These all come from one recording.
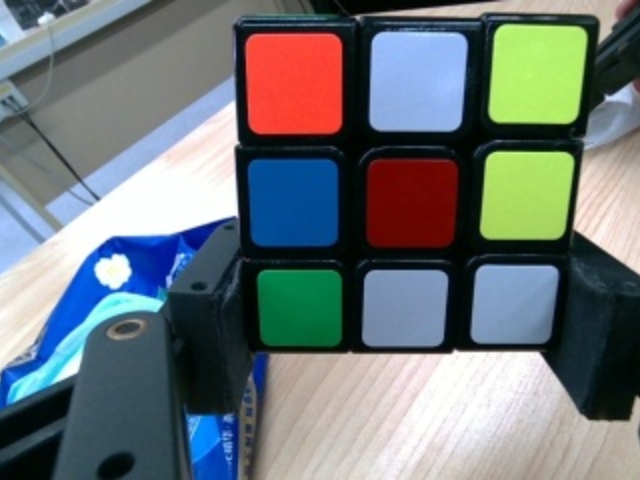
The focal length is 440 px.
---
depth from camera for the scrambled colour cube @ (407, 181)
Roughly 77 mm.
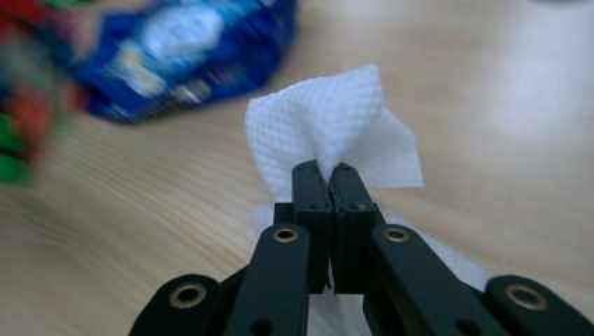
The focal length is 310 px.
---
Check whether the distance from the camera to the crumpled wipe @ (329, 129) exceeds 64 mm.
Yes.
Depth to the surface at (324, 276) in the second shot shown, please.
Roughly 80 mm.
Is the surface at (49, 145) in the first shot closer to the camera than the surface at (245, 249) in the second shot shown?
No.
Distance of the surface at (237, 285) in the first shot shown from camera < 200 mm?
Yes.
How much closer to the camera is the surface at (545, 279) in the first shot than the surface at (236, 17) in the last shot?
137 mm.
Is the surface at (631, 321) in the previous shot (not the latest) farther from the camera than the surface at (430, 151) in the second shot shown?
No.
